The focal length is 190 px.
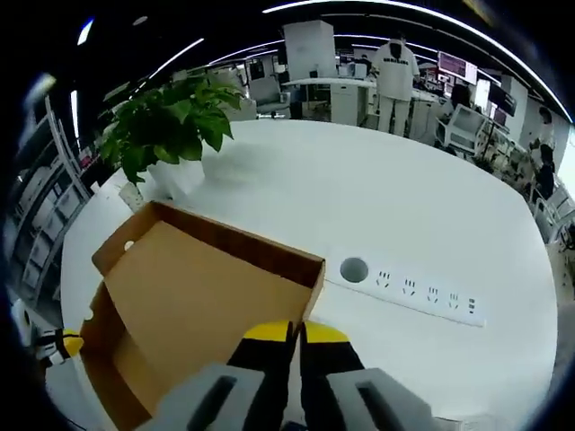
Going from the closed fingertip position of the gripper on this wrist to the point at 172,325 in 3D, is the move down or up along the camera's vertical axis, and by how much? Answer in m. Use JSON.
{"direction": "down", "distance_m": 0.032}

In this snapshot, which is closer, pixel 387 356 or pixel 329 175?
pixel 387 356

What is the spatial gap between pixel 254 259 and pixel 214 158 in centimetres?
51.6

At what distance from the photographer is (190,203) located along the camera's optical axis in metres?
0.405

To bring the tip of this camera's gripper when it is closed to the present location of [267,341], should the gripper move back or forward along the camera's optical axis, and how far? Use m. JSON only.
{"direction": "back", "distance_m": 0.045}

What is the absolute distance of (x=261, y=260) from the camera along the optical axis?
0.570ft

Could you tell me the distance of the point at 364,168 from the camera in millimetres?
423

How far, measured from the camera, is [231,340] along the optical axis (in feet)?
0.427

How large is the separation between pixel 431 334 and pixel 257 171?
486 millimetres

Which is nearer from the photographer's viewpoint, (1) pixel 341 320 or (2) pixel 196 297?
(2) pixel 196 297

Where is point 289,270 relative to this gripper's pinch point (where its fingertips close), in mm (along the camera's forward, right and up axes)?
(36, -16, 22)

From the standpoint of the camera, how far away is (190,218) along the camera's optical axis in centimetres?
20.4

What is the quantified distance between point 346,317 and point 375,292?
5.4 cm

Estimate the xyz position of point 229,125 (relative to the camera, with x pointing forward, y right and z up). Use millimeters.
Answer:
(321, -133, 217)

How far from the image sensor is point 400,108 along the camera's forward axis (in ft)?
5.564

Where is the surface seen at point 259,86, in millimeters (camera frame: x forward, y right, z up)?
(2502, -627, 2511)

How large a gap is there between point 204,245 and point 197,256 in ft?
0.056

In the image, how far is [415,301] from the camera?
21.3cm

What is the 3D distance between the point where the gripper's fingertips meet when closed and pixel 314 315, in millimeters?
109

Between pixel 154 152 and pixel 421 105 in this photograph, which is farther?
pixel 421 105

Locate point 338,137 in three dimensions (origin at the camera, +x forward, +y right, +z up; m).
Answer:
(0.555, 0.139, 0.310)

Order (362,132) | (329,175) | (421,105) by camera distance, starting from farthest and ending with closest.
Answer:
(421,105), (362,132), (329,175)

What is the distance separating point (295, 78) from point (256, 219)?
204.54 inches

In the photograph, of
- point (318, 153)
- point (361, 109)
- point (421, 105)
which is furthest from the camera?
point (361, 109)

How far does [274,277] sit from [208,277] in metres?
0.068

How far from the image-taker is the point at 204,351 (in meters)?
0.120

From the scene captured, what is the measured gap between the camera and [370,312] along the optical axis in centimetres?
21.6
